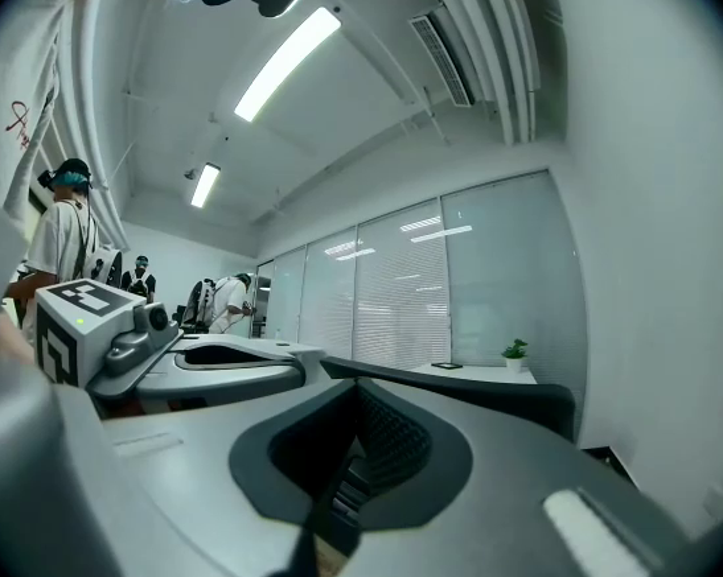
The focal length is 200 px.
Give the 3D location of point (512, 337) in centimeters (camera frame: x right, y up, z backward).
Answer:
(115.8, -38.0, -130.8)

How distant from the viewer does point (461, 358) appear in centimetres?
152.7

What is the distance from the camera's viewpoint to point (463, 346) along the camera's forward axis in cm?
153.5

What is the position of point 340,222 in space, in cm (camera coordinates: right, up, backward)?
(-29.4, 92.2, -269.0)

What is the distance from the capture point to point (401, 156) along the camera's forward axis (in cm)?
219.2

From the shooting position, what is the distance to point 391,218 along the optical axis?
2.179 meters

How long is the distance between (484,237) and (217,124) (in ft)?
10.514

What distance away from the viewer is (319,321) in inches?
105.60

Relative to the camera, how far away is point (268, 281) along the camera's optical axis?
3891 mm

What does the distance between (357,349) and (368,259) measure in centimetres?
104.4

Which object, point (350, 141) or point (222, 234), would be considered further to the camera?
point (222, 234)

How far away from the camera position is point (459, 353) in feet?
5.072

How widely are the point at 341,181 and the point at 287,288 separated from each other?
1.963 meters

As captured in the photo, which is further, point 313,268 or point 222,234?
point 222,234

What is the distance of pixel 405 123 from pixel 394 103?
365mm

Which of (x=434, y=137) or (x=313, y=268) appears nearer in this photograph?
(x=434, y=137)

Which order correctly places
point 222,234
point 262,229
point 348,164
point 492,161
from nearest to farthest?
point 492,161 → point 348,164 → point 222,234 → point 262,229

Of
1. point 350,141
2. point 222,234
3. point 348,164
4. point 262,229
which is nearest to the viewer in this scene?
point 350,141

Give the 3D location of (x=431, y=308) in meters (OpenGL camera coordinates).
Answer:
(0.638, -0.182, -1.762)

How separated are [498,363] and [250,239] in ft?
16.348

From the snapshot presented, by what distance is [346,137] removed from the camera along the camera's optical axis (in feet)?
7.128

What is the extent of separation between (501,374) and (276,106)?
3.307m

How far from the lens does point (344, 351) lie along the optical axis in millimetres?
2326
